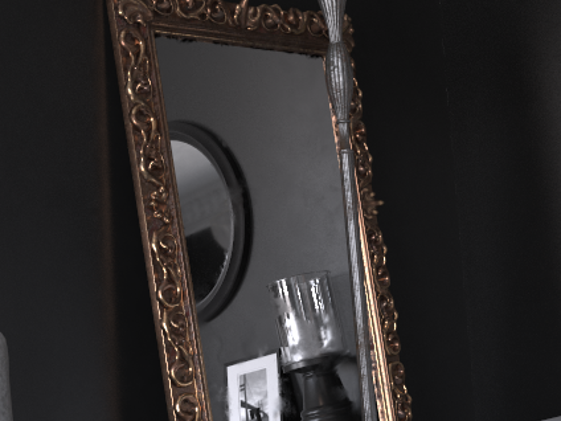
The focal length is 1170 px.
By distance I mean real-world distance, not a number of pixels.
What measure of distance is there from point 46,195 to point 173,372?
0.56m

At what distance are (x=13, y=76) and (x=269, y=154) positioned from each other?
867 millimetres

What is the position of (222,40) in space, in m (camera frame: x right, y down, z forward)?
(-0.17, -0.48, 3.41)

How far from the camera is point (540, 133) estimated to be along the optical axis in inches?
161

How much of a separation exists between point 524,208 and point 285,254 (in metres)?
1.06

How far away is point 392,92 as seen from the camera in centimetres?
408

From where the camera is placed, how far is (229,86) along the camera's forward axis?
11.2 ft

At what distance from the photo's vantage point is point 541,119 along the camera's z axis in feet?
13.4

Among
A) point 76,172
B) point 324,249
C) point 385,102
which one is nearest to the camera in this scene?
point 76,172

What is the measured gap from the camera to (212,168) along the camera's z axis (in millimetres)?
3291

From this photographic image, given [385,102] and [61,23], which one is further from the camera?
[385,102]

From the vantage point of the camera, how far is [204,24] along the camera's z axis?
11.1ft

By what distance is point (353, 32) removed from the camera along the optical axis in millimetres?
3956

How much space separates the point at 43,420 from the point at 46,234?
47 cm

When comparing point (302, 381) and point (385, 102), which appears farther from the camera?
point (385, 102)

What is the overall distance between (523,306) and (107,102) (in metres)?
1.73

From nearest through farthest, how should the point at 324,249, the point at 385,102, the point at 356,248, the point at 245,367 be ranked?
the point at 356,248, the point at 245,367, the point at 324,249, the point at 385,102

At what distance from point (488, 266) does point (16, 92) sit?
77.0 inches

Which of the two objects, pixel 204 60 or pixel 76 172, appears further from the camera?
pixel 204 60

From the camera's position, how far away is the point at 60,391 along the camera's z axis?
288 centimetres

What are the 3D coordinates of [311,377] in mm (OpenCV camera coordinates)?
(91, 486, 3415)

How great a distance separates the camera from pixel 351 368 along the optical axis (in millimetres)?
3556

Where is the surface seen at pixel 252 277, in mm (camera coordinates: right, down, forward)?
(-80, 188, 3318)
